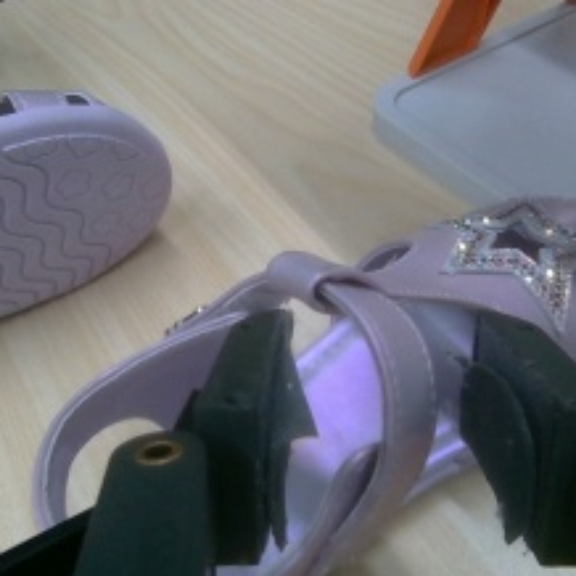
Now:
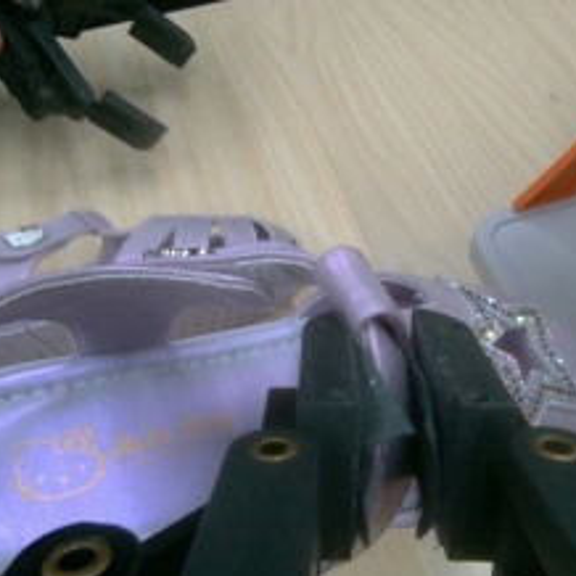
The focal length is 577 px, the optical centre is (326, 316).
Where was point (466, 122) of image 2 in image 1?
[330, 28]
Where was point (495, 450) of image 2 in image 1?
on the gripper
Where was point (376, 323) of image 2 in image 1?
moved
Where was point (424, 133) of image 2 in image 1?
[285, 46]
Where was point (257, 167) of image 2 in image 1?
hidden
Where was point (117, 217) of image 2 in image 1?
out of view
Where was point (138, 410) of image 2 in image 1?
out of view
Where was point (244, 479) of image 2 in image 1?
on the gripper
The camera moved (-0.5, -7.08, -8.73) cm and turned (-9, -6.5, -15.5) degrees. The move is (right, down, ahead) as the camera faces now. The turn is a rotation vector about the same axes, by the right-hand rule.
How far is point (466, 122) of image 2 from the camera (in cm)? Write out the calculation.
Same point in image 1: (330, 28)
Lens distortion: small
Without the rotation = (330, 28) rotated by (9, 6.5, 15.5) degrees = (498, -78)
Disparity in y = -78 − 122 = -200 px
Pixels from centre = -78 − 316 = -394 px
Depth = (focal length × move down − pixels from centre × move ahead) ÷ disparity = (577 × (-7.08) − (-394) × (-8.73)) ÷ (-200) = (-4085.16 − 3439.62) ÷ (-200) = -7524.78 ÷ (-200) = 37.6 cm
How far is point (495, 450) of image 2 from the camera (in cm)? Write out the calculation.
Same point in image 1: it moves with the camera, so can't triangulate
Depth by eye ≈ 7.7 cm
